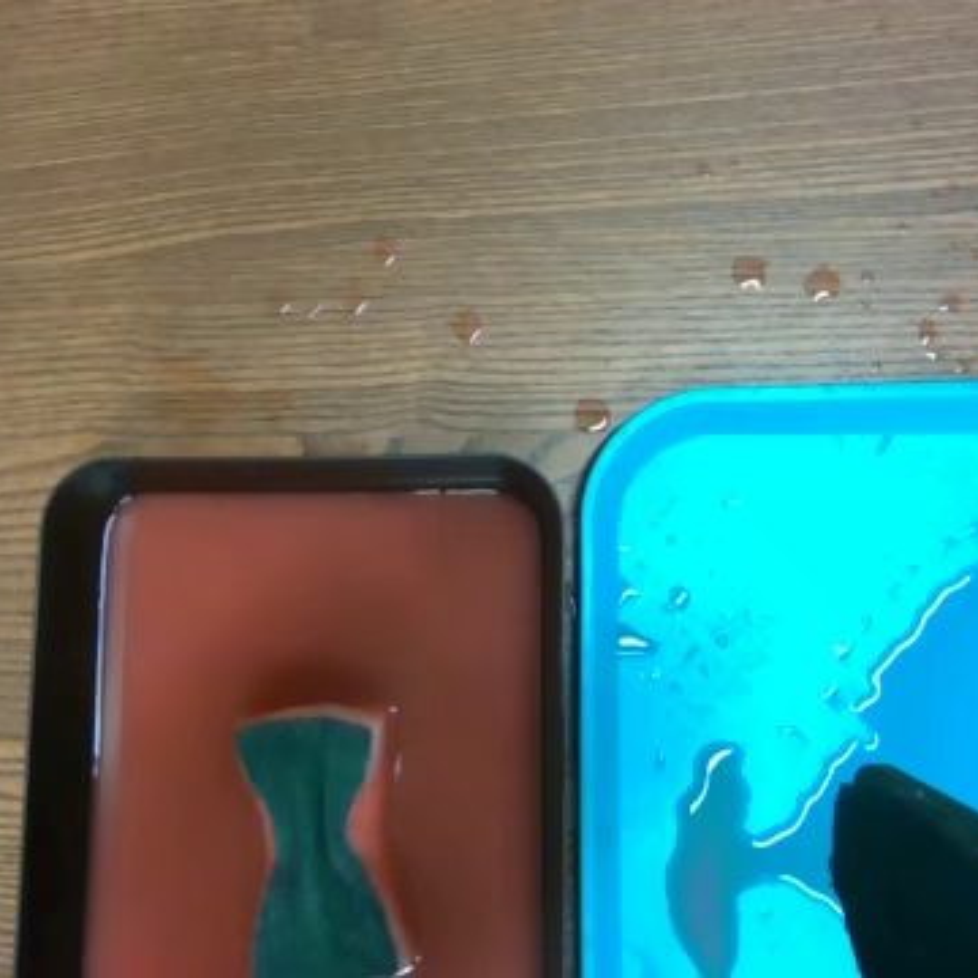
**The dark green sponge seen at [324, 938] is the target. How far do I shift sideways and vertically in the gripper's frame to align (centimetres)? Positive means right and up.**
(-2.8, -19.4)

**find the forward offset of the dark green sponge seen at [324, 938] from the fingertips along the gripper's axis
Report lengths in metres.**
0.129

